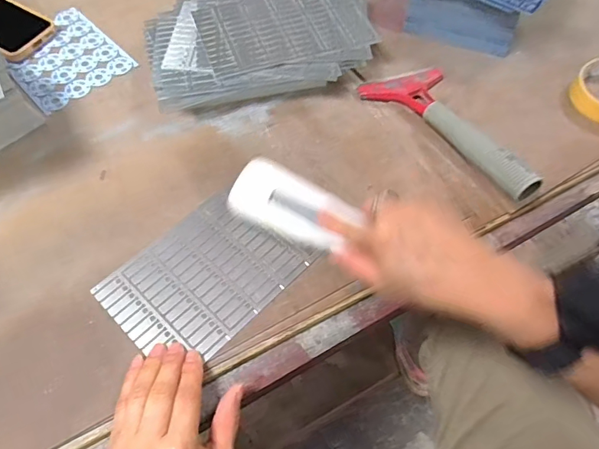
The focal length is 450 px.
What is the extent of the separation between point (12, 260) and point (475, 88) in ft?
1.720

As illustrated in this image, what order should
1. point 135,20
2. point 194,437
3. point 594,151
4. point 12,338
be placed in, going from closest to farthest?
point 194,437, point 12,338, point 594,151, point 135,20

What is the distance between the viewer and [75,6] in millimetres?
628

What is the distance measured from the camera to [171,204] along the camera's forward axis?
0.441m

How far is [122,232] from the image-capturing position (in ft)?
1.388

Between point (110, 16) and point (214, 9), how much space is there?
17.8 centimetres

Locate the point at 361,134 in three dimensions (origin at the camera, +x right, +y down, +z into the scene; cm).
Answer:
(6.4, -9.6, 50.2)

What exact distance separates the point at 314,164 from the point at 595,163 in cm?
29.3

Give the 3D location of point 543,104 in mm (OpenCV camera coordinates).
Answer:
(266, -131, 536)

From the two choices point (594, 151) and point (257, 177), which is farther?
point (594, 151)

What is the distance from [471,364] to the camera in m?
0.453

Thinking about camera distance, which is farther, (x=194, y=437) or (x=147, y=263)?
(x=147, y=263)

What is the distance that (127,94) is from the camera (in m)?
0.518

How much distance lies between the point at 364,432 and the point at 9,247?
0.889 metres

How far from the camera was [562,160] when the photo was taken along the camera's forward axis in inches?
19.57

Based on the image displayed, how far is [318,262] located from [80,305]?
0.213 meters

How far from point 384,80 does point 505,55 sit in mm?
154

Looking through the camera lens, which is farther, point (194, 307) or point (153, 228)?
point (153, 228)

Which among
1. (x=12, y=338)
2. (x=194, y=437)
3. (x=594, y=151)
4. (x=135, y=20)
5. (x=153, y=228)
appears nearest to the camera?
(x=194, y=437)

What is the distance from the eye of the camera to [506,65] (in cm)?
57.0

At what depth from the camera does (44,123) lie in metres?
0.490

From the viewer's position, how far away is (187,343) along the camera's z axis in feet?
1.191

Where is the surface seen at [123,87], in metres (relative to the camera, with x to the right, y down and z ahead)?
(-0.209, -0.160, 0.524)
